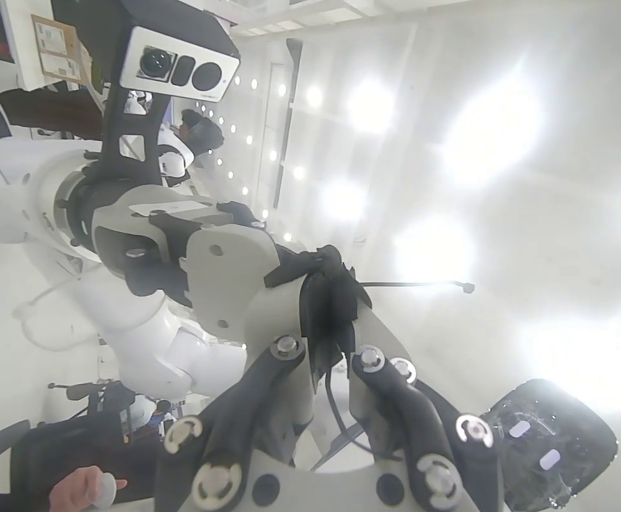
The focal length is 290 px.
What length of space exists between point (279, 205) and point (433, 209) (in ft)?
10.359

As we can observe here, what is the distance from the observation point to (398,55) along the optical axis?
4.042m

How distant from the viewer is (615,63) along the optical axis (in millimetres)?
2729

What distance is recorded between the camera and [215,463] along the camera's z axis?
0.061 meters

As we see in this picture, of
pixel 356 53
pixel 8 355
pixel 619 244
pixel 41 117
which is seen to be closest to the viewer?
pixel 41 117

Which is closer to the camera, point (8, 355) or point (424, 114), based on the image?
point (8, 355)

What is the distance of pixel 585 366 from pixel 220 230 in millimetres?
4075

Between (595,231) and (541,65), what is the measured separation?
1.913 meters

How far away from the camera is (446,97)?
381.9 cm

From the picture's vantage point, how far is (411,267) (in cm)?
395.5

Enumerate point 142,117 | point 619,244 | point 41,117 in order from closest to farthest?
point 142,117
point 41,117
point 619,244

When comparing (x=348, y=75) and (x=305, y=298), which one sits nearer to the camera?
(x=305, y=298)

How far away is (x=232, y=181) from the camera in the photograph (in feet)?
23.360

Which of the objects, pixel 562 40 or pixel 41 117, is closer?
pixel 41 117

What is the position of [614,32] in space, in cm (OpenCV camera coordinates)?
(296.6, -214.5, 276.8)

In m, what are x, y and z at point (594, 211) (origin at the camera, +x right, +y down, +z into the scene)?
(2.870, -0.436, 2.701)

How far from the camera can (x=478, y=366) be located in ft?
11.028

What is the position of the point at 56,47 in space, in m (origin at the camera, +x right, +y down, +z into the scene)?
(-1.191, -0.970, 1.613)

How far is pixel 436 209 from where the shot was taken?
148.89 inches

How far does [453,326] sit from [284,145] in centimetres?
451.5

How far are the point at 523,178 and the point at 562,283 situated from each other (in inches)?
48.67

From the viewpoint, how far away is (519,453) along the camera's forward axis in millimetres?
390

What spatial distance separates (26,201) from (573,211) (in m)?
3.943
